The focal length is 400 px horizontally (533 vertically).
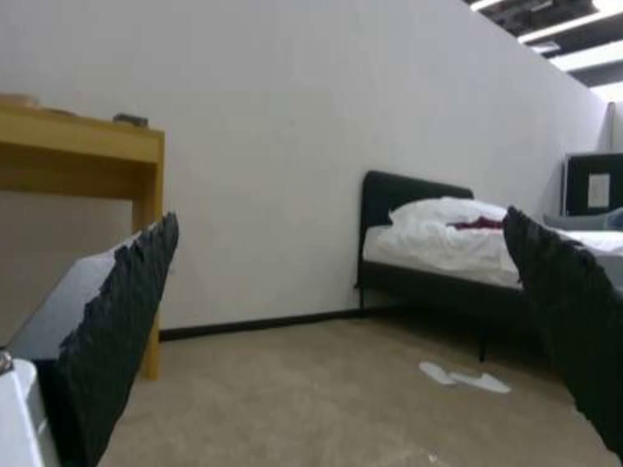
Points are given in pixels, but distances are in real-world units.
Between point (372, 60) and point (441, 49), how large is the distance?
2.667ft

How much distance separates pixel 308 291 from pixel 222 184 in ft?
2.588

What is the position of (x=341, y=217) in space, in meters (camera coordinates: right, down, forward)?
(0.212, -0.085, 2.809)

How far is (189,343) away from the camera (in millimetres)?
2119

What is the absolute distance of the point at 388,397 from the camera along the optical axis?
1653 mm

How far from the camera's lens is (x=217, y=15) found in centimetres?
222.3

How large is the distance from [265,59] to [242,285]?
1.023 metres

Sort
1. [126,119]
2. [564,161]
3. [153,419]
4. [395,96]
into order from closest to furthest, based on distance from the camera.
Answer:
[153,419]
[126,119]
[395,96]
[564,161]

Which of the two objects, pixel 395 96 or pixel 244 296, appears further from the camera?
pixel 395 96

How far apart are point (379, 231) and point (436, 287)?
0.567m

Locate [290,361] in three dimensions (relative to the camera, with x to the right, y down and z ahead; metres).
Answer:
(-0.101, 0.471, 1.978)

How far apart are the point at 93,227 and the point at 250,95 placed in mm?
1004

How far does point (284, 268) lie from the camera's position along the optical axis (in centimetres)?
254.7

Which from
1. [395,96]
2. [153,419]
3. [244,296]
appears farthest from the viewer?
[395,96]

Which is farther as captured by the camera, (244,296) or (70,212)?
(244,296)

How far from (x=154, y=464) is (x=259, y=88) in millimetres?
1721

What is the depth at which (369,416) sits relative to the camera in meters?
1.484

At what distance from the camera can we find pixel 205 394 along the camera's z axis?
5.102ft

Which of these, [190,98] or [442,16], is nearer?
[190,98]

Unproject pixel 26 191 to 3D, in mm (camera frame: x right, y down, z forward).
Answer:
(-1208, -134, 1697)

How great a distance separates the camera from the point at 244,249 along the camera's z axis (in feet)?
7.815

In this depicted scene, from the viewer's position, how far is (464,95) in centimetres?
356.1

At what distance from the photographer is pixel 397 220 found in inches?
111.38
